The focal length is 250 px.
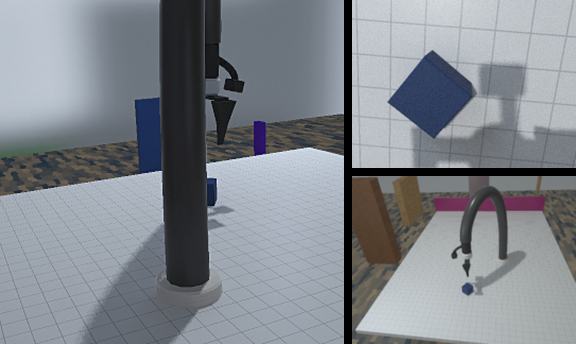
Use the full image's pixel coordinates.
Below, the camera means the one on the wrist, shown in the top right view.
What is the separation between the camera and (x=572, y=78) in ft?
0.74

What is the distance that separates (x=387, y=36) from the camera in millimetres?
219

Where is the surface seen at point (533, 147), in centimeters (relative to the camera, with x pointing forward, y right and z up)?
(24.4, 6.8, -6.3)

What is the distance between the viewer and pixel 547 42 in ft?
0.72

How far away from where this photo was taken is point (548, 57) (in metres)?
0.22

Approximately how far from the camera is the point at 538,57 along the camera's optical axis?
0.22 meters

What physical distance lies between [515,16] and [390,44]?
4.45 inches

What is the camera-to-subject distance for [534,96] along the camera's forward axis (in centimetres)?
23.2

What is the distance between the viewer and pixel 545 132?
0.787 feet

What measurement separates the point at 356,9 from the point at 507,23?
13.3cm

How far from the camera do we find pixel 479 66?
0.23 meters

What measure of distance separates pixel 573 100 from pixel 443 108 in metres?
0.13

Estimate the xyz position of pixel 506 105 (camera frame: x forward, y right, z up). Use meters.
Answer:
(0.234, 0.040, -0.021)

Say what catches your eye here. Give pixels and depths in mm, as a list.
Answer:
- cube [432,94]: 183 mm
